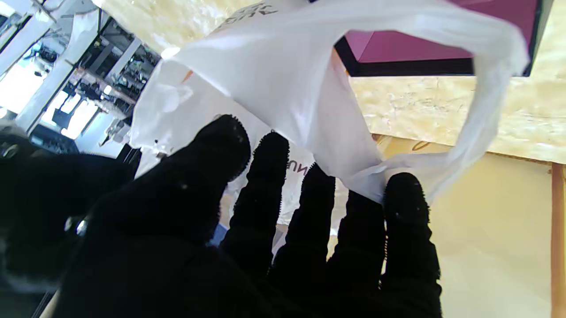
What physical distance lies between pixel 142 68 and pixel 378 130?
2.750 m

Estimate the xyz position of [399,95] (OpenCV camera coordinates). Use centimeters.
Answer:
(16.5, -9.5, 33.6)

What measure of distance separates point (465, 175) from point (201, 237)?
0.427 m

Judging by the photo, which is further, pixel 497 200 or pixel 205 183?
pixel 497 200

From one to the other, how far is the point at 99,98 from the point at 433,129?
303.5 centimetres

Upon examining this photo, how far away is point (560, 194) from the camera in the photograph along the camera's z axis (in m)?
0.306

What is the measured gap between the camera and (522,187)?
32.5 centimetres

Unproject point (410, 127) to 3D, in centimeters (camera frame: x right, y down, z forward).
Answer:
(21.1, -5.8, 39.2)

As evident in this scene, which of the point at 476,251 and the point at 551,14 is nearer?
the point at 551,14

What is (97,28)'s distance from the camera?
6.983 feet

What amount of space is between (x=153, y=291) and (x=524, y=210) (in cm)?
44.0

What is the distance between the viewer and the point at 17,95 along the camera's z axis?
7.903 ft

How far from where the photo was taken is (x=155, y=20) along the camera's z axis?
0.516 m

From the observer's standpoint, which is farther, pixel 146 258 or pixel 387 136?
pixel 387 136

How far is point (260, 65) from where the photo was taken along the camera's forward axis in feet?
0.320

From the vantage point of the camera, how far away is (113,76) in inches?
92.31

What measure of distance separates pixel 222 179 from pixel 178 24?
0.525 m

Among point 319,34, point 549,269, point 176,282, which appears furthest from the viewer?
point 549,269

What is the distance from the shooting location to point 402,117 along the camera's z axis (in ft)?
1.243

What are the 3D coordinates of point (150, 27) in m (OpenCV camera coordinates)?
(-0.303, -0.317, 0.558)

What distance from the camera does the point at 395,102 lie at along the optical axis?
357 mm

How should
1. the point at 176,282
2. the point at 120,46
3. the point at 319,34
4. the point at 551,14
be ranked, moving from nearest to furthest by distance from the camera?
1. the point at 176,282
2. the point at 319,34
3. the point at 551,14
4. the point at 120,46

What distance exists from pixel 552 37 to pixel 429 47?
9.7 centimetres
